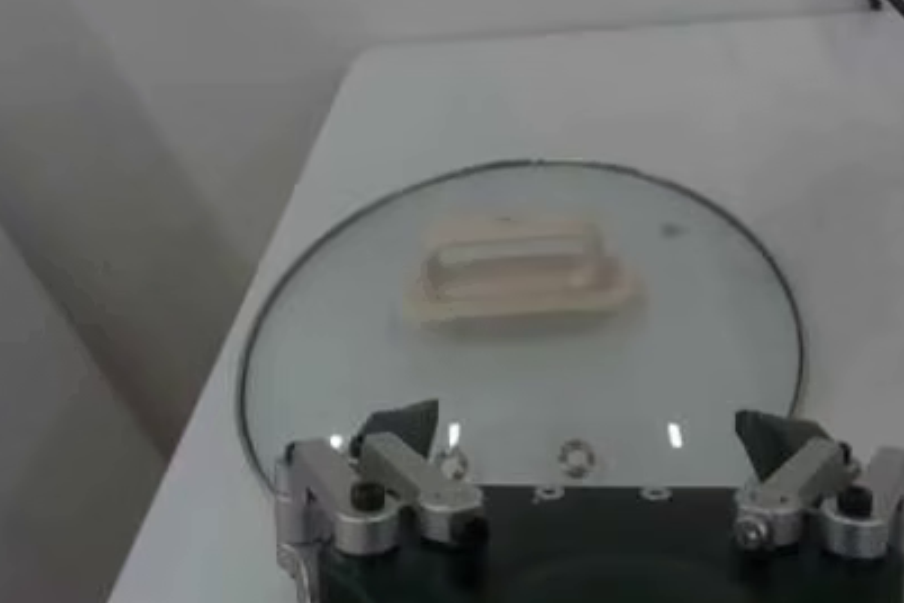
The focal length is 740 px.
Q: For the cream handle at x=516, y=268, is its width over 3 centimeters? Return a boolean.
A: true
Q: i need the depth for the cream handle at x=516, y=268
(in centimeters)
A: The cream handle at x=516, y=268 sits about 33.4 centimeters away.
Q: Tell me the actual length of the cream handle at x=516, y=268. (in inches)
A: My estimate is 3.7 inches.
